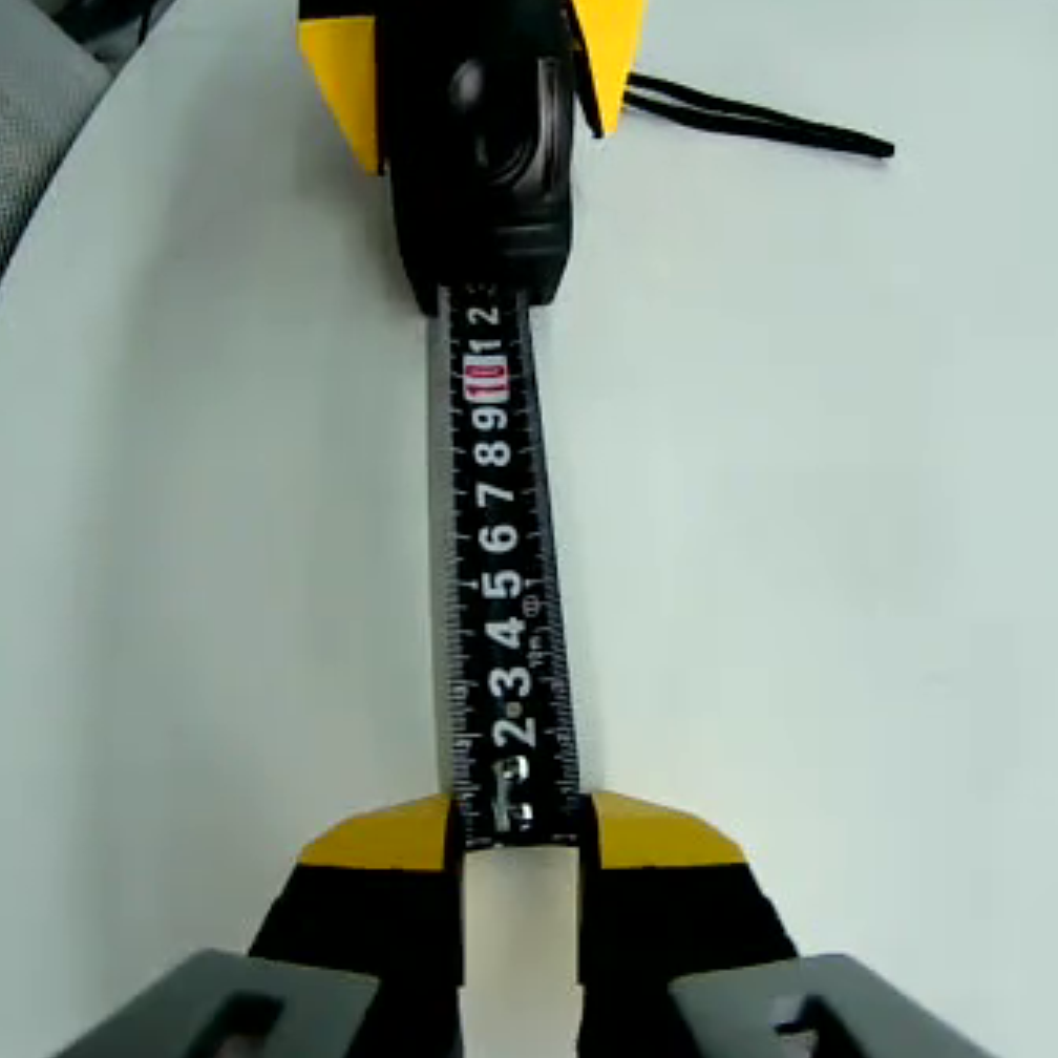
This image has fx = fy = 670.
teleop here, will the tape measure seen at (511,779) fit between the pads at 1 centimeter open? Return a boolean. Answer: false
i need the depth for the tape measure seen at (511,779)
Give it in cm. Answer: Measured from the camera, the tape measure seen at (511,779) is 11.5 centimeters away.
